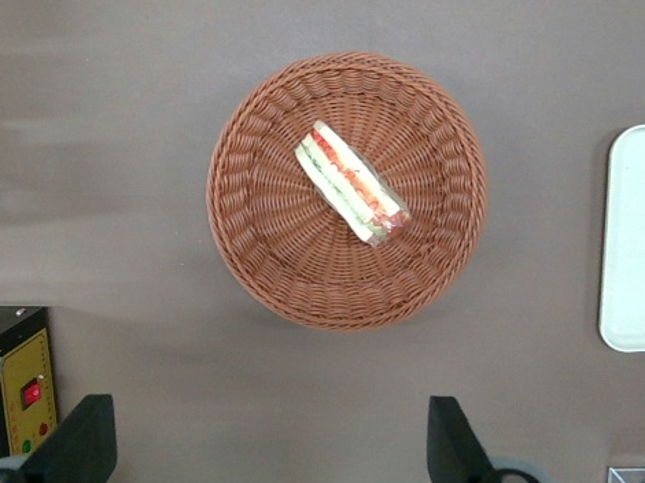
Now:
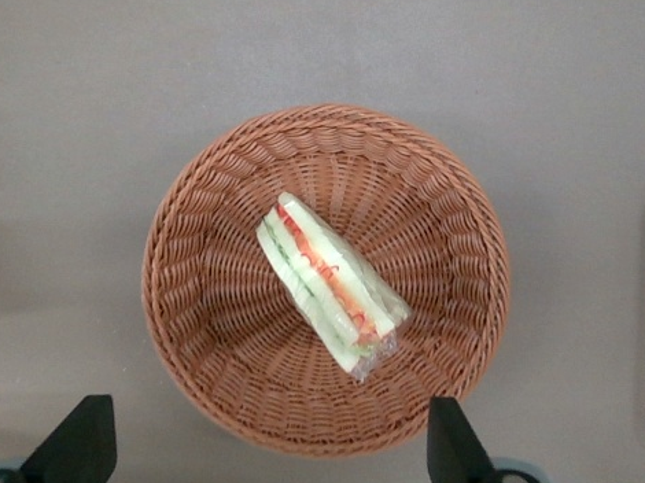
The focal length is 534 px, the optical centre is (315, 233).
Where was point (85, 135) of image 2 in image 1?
[164, 74]
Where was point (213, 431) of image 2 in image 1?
[250, 317]
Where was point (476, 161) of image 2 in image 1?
[466, 105]
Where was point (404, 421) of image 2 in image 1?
[402, 303]
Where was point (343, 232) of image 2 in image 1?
[362, 153]
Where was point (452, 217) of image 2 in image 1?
[445, 146]
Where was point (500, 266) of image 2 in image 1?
[480, 181]
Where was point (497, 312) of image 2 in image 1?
[477, 217]
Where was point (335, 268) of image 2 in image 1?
[357, 171]
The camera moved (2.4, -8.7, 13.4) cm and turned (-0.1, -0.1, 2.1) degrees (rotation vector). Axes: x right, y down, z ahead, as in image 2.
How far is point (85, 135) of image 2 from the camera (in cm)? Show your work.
Same point in image 1: (164, 74)
Lens distortion: small
With the camera's turn undone = (164, 74) rotated by (0.1, 0.1, -2.1) degrees = (159, 79)
Disparity in x = 159 − 85 = 74 px
Pixels from centre = 159 − 315 = -156 px
Depth = (focal length × move right − pixels from centre × move ahead) / disparity = (534 × 2.4 − (-156) × 13.4) / 74 = (1281.6 − (-2090.4)) / 74 = 3372 / 74 = 45.6 cm
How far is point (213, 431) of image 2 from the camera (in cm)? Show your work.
Same point in image 1: (250, 317)
Lens distortion: small
With the camera's turn undone = (250, 317) rotated by (0.1, 0.1, -2.1) degrees = (254, 318)
Disparity in y = 318 − 431 = -113 px
Pixels from centre = 318 − 233 = 85 px
Depth = (focal length × move down − pixels from centre × move ahead) / disparity = (534 × (-8.7) − 85 × 13.4) / (-113) = (-4645.8 − 1139) / (-113) = -5784.8 / (-113) = 51.2 cm
